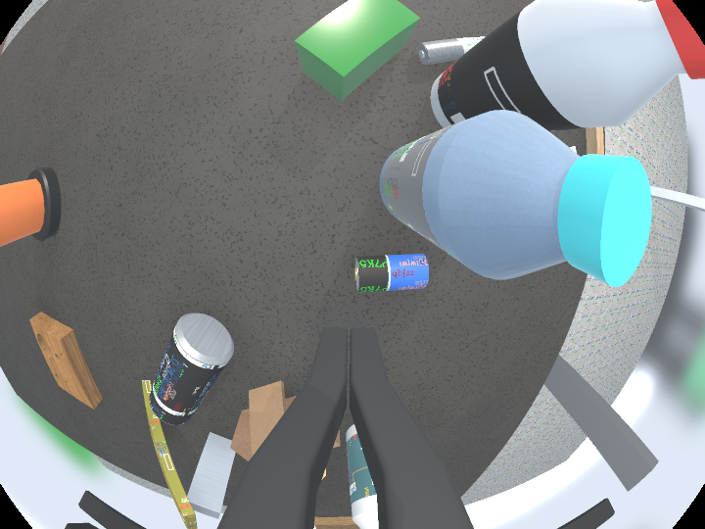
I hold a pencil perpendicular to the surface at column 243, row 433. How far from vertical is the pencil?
90 degrees

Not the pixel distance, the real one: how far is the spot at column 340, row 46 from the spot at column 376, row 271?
14 cm

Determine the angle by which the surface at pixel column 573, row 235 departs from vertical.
0 degrees

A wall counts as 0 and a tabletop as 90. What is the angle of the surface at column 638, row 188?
90 degrees

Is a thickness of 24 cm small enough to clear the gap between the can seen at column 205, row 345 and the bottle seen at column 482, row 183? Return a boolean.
false

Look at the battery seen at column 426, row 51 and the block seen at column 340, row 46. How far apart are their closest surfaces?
1 cm

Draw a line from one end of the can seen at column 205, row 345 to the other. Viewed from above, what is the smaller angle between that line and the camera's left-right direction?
50 degrees

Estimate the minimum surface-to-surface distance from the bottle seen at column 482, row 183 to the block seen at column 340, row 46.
5 cm

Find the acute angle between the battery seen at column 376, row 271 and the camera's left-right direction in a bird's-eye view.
1 degree

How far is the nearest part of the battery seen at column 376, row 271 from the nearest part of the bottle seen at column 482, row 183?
2 cm

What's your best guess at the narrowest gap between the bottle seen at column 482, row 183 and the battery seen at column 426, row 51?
6 cm

